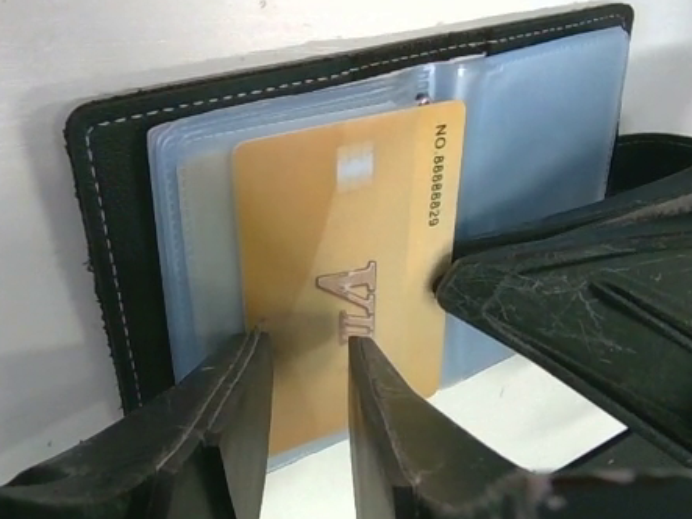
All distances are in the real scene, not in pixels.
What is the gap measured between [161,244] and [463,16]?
0.292ft

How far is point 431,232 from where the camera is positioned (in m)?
0.167

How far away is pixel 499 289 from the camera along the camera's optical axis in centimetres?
16.2

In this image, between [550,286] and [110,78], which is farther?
[550,286]

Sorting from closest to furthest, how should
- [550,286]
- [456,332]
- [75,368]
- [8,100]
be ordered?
1. [8,100]
2. [75,368]
3. [550,286]
4. [456,332]

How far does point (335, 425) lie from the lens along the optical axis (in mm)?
177

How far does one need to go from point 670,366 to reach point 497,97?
2.96 inches

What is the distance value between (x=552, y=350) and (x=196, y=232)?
89 mm

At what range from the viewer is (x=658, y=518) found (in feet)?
0.103

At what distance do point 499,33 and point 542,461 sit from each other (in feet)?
0.599

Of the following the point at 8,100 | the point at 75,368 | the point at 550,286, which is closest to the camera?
the point at 8,100

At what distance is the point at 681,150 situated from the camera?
8.11 inches

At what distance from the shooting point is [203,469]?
8.1cm

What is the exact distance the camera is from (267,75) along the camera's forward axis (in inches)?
5.28

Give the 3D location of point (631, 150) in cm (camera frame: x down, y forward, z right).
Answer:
(-3.3, 21.2, 8.8)

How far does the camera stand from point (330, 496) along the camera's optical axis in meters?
0.204

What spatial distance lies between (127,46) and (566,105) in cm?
11.6

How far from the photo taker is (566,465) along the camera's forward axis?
0.960ft

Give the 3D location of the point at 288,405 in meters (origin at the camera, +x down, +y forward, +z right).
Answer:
(0.036, 0.164, -0.014)

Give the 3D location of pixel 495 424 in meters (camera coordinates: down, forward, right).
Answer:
(0.059, 0.244, 0.054)

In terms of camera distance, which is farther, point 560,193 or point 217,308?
point 560,193

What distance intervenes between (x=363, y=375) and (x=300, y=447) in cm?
7.1

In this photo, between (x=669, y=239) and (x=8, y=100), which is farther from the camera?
(x=669, y=239)
